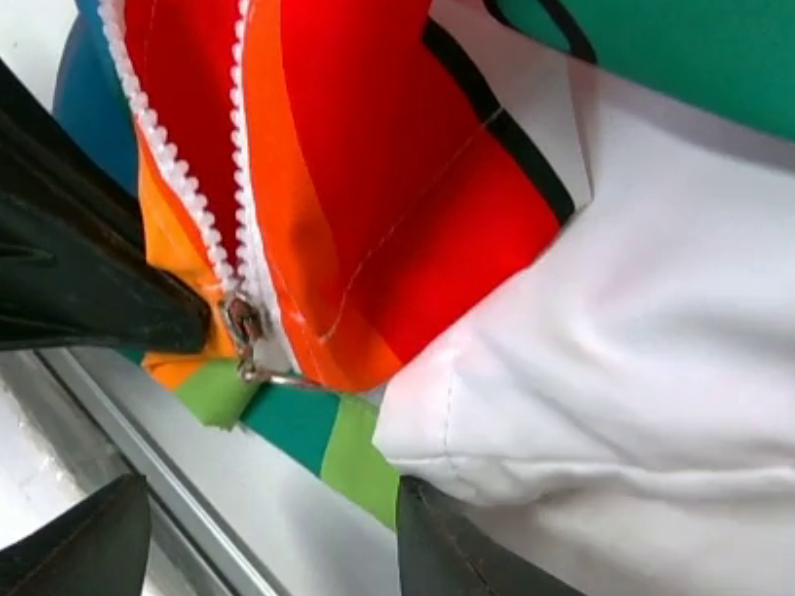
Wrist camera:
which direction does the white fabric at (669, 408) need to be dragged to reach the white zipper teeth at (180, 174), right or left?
Left
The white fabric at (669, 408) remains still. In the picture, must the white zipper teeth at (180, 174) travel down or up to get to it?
Down
